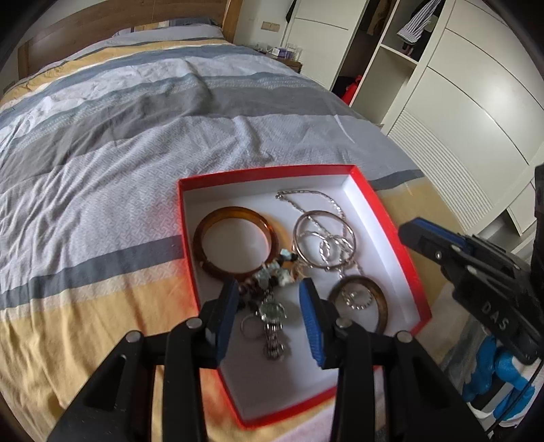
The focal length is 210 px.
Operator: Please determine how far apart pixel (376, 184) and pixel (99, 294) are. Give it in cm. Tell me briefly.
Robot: That's roughly 37cm.
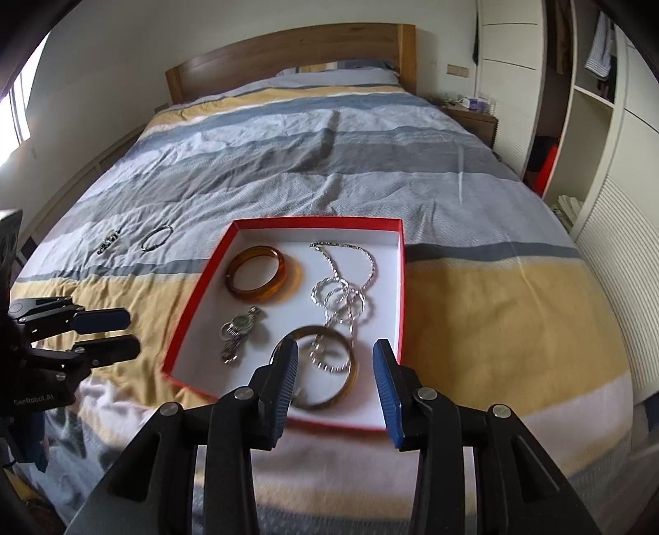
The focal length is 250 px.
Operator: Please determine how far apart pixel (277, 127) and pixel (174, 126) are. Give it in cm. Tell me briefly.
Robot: That's roughly 98cm.
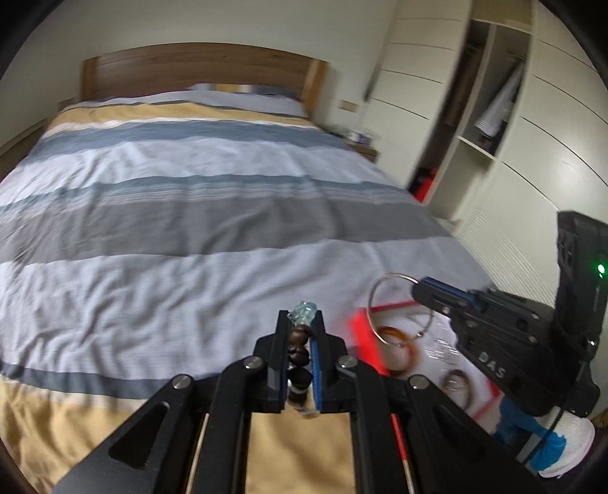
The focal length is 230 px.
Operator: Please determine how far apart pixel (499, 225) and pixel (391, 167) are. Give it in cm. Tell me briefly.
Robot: That's roughly 93cm.
